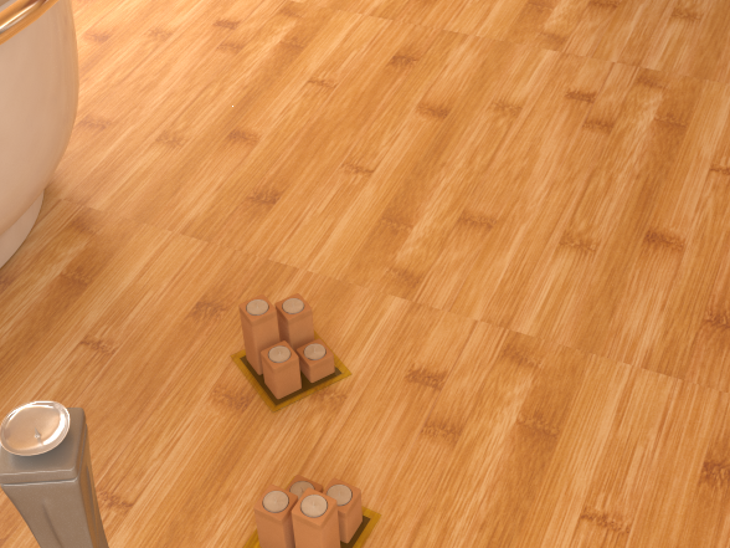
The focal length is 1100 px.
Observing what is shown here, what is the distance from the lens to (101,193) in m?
2.08

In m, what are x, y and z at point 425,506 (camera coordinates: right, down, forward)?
(0.08, 0.32, 1.53)

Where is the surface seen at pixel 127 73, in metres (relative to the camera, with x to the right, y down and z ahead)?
(-0.52, -0.44, 2.38)

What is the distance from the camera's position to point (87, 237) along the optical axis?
1981mm

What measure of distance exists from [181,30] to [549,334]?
122cm

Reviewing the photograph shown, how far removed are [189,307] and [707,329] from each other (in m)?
0.84

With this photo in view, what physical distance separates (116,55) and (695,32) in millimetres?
1277

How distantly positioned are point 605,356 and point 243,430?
57cm

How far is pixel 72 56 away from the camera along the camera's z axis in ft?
5.92

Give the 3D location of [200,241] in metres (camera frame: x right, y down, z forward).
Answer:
(-0.30, -0.06, 1.96)

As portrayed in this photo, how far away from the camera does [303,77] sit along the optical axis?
2348 mm

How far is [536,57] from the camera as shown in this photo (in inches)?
93.4

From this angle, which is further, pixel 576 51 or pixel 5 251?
pixel 576 51

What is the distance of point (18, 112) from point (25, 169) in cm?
11

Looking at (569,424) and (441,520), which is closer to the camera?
(441,520)

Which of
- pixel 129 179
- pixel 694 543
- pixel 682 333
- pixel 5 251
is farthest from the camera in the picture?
pixel 129 179

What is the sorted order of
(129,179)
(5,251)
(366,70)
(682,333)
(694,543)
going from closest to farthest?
(694,543) → (682,333) → (5,251) → (129,179) → (366,70)

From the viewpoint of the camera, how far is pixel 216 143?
2182 millimetres

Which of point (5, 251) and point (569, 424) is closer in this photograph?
point (569, 424)

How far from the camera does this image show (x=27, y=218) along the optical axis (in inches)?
78.0

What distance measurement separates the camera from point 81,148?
219 cm

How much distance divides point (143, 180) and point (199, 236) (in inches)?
8.4

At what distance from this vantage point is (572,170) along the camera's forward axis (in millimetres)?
2078
